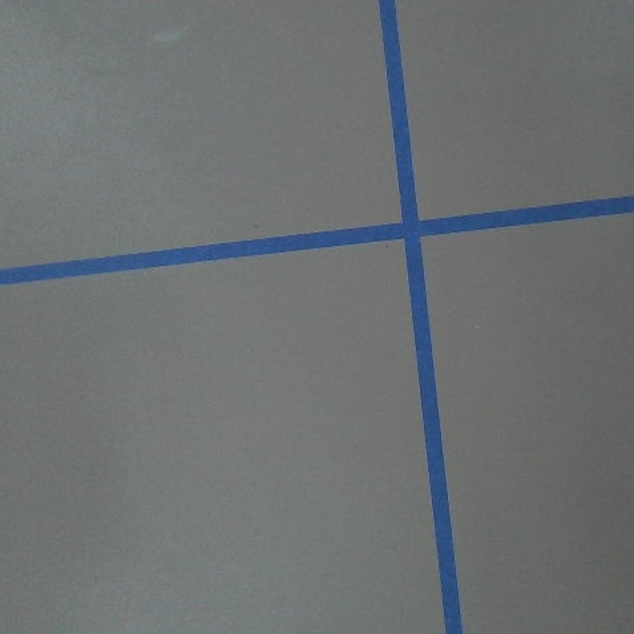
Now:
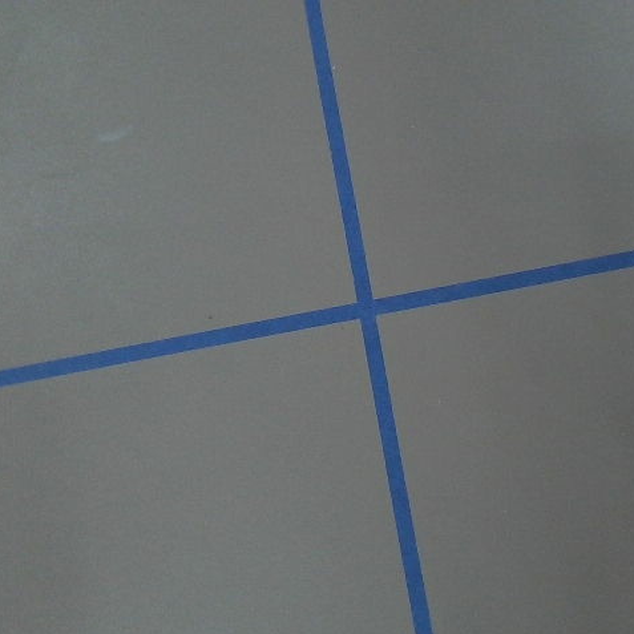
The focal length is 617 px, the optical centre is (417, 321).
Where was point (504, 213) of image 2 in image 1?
[559, 141]
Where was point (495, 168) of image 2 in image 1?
[554, 93]
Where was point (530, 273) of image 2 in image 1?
[581, 204]
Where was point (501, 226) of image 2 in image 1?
[555, 154]
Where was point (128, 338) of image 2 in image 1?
[174, 241]
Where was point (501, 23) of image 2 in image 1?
out of view
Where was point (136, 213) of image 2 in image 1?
[187, 116]
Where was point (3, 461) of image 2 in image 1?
[49, 352]
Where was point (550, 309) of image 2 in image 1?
[598, 242]
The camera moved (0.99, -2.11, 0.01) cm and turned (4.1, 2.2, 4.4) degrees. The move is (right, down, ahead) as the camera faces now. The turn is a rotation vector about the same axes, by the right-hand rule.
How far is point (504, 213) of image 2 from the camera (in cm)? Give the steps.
In image 1: (559, 141)
Lens distortion: small
Corrected for the turn = (559, 141) rotated by (-4.1, -2.2, -4.4) degrees = (520, 180)
Shift in y = 180 - 213 = -33 px
Pixels from centre = 180 - 321 = -141 px
Depth = (focal length × move down - pixels from centre × move ahead) / shift = (617 × (-2.11) - (-141) × 0.01) / (-33) = (-1301.87 - (-1.41)) / (-33) = -1300.46 / (-33) = 39.4 cm
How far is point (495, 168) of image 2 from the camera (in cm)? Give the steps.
In image 1: (554, 93)
Lens distortion: small
Corrected for the turn = (554, 93) rotated by (-4.1, -2.2, -4.4) degrees = (511, 135)
Shift in y = 135 - 168 = -33 px
Pixels from centre = 135 - 321 = -186 px
Depth = (focal length × move down - pixels from centre × move ahead) / shift = (617 × (-2.11) - (-186) × 0.01) / (-33) = (-1301.87 - (-1.86)) / (-33) = -1300.01 / (-33) = 39.4 cm
